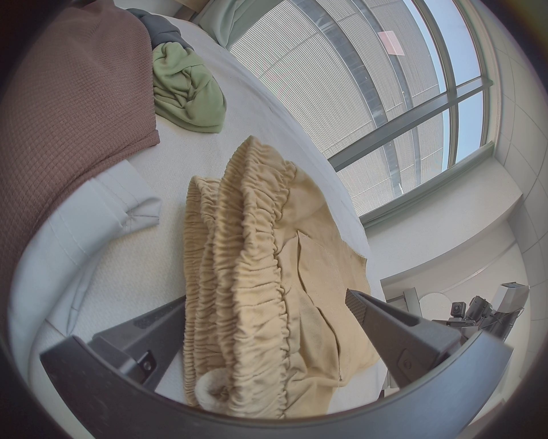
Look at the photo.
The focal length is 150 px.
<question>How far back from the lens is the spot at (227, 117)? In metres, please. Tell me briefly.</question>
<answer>The estimated depth of the spot at (227, 117) from the camera is 0.180 metres.</answer>
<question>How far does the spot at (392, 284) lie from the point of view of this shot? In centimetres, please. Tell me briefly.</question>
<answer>The spot at (392, 284) has a depth from the camera of 173.8 centimetres.</answer>
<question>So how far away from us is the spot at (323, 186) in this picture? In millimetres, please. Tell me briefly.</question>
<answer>The camera is separated from the spot at (323, 186) by 449 millimetres.</answer>
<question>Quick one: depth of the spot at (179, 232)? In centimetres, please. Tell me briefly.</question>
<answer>The spot at (179, 232) is at a depth of 8.2 centimetres.</answer>
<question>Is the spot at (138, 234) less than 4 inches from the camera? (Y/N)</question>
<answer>Y</answer>
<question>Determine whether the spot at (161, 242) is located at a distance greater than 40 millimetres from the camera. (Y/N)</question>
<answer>Y</answer>
